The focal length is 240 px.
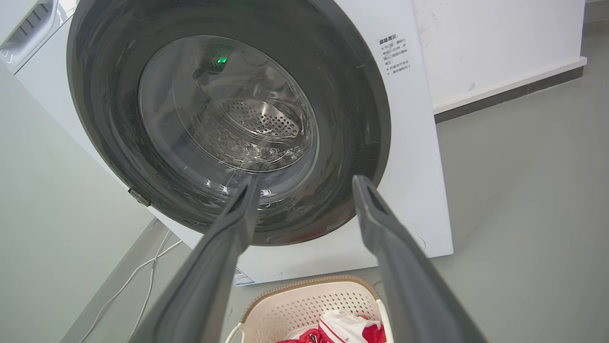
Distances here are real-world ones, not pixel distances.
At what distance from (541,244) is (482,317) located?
0.694ft

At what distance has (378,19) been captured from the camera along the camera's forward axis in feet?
0.898

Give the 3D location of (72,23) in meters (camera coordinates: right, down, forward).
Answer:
(-0.299, -0.188, 0.287)

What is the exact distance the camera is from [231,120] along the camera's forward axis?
432mm

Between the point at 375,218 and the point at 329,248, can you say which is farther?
the point at 329,248

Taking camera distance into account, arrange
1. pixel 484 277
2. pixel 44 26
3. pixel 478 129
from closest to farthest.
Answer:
1. pixel 44 26
2. pixel 484 277
3. pixel 478 129

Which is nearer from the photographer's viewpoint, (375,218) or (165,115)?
(375,218)

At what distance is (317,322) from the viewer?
0.557 m

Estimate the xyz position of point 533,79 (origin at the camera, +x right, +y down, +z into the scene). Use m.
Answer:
(0.828, -0.318, 0.802)

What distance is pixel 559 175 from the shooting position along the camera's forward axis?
0.567 m

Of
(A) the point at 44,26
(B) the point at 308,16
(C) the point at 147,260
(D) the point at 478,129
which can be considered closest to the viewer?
(B) the point at 308,16

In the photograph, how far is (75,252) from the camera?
101.7 cm

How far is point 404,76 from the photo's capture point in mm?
307

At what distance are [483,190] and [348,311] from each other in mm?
495

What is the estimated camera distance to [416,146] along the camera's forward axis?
369 millimetres

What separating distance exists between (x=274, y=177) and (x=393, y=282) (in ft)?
1.343

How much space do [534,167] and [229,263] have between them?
0.858 meters

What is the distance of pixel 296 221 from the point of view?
1.481 feet

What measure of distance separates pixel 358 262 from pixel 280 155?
0.344 m

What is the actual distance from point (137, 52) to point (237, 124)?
17.9cm

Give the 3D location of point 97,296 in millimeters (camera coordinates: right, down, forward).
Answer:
(-976, 611, 1066)

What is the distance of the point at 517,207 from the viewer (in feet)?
1.843

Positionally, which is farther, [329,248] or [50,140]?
[50,140]
